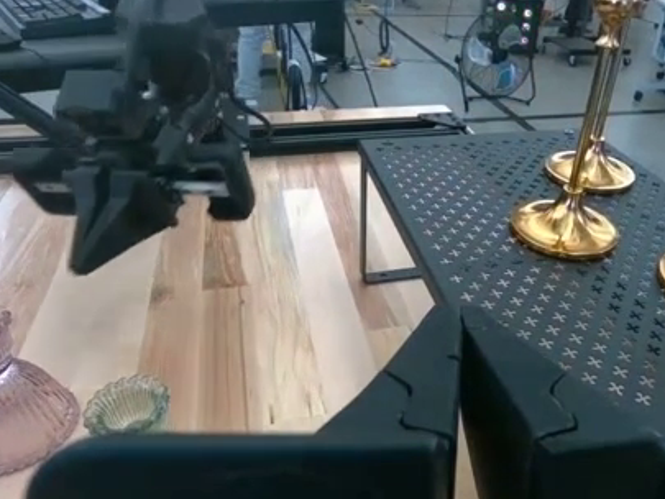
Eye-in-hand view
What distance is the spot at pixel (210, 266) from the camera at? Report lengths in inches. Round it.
approximately 21 in
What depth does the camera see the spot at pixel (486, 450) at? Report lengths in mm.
approximately 80 mm
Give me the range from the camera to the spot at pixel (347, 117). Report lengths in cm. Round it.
approximately 83 cm
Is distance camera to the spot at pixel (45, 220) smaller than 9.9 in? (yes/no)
no
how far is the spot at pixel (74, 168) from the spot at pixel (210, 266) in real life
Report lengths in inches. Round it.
approximately 6 in
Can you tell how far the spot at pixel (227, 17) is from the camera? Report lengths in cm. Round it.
approximately 102 cm
